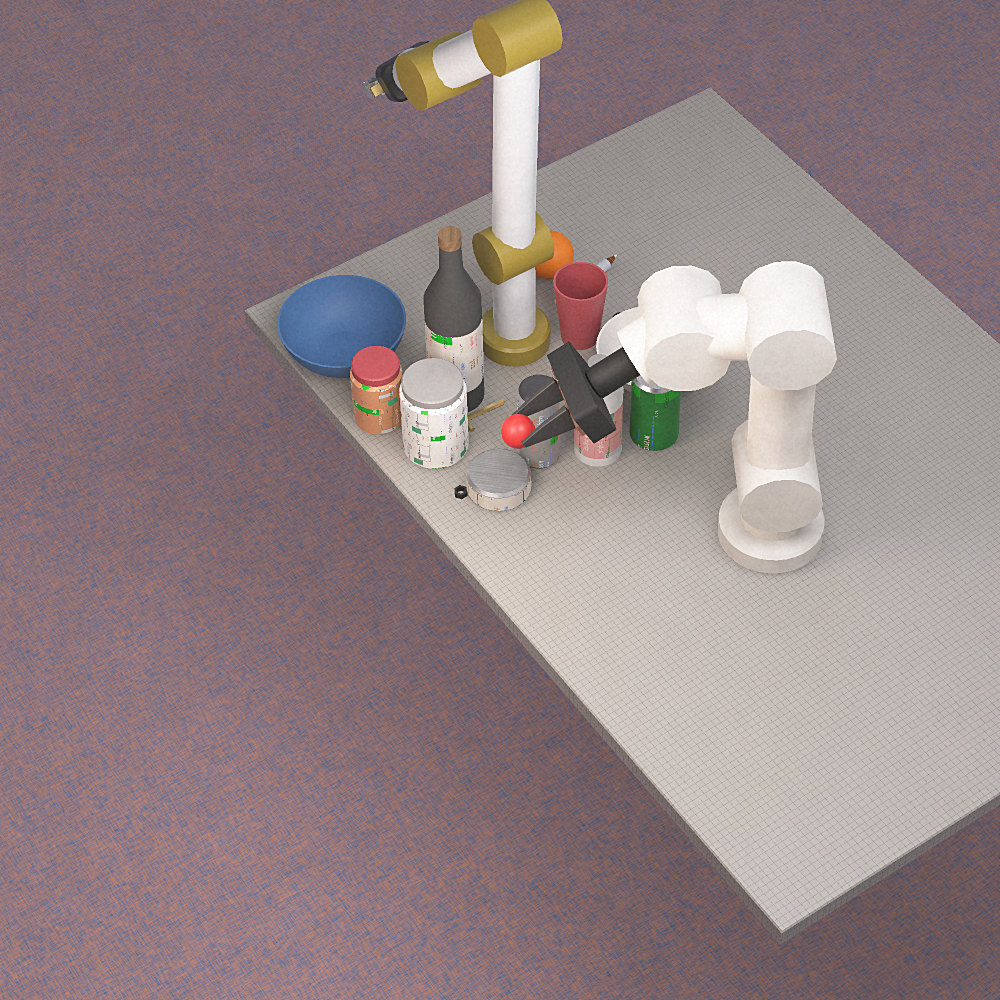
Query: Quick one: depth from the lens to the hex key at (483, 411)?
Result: 11.0ft
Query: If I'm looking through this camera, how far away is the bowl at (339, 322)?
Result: 11.4ft
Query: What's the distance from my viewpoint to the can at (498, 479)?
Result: 10.6ft
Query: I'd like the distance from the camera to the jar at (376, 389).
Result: 10.7ft
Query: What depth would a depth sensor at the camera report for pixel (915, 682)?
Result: 10.0ft
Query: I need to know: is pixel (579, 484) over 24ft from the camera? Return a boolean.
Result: false
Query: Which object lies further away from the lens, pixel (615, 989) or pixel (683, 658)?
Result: pixel (615, 989)
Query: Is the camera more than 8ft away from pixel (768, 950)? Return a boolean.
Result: true
